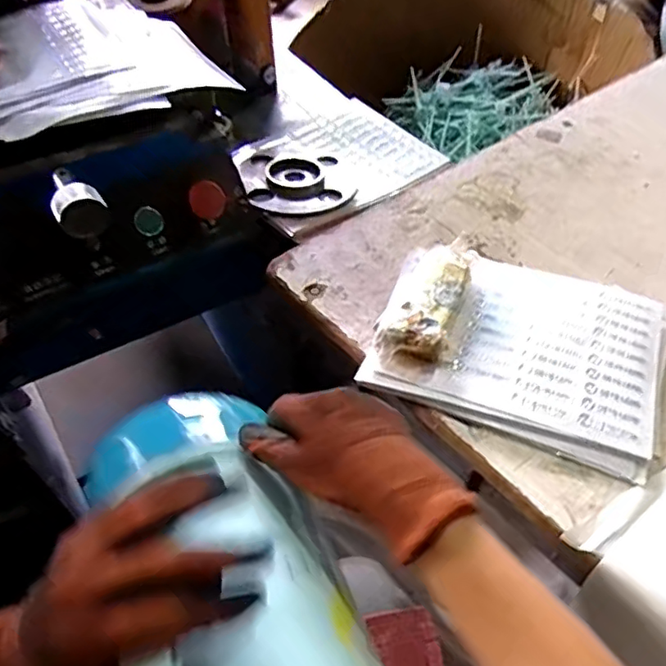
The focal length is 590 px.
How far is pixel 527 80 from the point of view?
126.9 cm

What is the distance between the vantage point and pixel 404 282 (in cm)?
60.9

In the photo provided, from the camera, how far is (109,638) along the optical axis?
240 mm

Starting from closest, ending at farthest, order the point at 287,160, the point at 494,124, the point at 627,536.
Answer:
the point at 627,536
the point at 287,160
the point at 494,124

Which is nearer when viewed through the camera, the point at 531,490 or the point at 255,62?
the point at 531,490

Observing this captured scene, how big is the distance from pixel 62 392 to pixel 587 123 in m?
0.977

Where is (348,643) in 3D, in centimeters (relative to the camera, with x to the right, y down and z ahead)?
(0.9, 16.9, 30.7)

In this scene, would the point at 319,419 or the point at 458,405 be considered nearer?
the point at 319,419

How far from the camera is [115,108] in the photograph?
62.6cm

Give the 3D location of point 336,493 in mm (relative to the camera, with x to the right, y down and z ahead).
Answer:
(2, 89, 321)

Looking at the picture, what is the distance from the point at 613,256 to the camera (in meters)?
0.677

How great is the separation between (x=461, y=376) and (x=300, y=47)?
95.1 cm

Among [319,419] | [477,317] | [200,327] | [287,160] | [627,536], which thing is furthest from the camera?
[200,327]

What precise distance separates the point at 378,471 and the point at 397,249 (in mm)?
411

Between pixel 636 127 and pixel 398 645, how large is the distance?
796mm

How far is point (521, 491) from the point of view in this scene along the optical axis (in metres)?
0.473

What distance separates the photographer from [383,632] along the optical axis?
1.477 ft

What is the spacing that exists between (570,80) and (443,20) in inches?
11.75

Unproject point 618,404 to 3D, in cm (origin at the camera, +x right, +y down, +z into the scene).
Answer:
(25.6, 6.5, 52.2)

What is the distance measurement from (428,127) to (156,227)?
776mm

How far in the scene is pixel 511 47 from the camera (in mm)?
1331

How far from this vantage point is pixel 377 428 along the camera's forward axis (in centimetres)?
33.7

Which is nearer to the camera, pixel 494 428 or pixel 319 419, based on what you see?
pixel 319 419
